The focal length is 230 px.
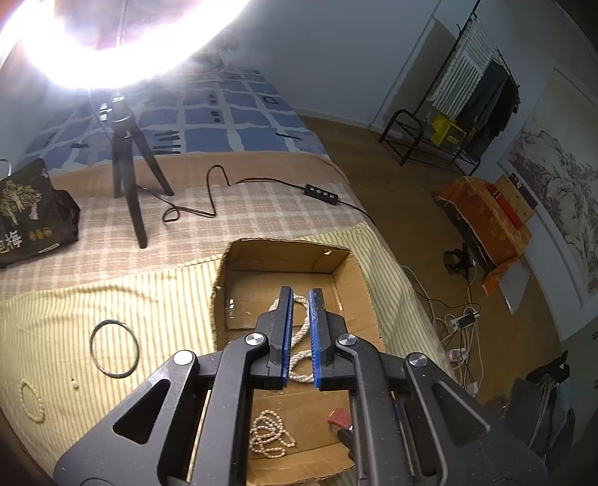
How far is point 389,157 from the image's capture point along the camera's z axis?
5.400 ft

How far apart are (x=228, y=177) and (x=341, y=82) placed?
5.133 ft

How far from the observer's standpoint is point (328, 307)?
11.88 inches

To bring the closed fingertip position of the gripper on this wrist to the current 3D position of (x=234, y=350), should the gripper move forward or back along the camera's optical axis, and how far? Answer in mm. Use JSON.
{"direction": "back", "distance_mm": 58}

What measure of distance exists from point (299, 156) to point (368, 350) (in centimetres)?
52.4

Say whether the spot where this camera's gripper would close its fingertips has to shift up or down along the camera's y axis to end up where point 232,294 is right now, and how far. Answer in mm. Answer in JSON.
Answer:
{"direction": "down", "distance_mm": 37}

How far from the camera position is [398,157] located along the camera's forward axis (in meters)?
1.725

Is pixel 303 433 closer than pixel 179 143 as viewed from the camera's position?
Yes

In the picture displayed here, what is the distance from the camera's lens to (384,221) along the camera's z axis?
42.70 inches

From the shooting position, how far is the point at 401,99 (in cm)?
170.5

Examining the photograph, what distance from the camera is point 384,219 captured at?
1094 millimetres

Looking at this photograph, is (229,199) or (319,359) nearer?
(319,359)

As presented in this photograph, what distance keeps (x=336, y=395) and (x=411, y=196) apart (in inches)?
55.20

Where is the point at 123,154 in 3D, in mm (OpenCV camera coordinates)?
(-214, -99, 207)

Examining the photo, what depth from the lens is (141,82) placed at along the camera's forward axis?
616 millimetres

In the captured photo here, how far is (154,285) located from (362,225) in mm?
366

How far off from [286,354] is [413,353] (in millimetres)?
47

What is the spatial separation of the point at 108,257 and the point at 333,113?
187.6 centimetres

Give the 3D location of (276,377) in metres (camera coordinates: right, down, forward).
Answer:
(-0.008, 0.047, 0.066)

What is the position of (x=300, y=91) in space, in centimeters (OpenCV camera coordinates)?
(0.7, -105.5, 144.5)

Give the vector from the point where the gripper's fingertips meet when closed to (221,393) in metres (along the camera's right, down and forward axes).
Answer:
(-0.022, 0.011, -0.078)

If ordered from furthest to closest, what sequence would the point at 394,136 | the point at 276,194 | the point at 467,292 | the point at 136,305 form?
the point at 394,136 → the point at 467,292 → the point at 276,194 → the point at 136,305

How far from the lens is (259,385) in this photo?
68mm

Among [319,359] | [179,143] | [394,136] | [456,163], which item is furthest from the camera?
[456,163]

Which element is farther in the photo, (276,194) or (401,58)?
(401,58)

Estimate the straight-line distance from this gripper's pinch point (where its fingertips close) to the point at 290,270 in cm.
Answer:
18.5

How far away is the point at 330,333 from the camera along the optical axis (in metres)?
0.087
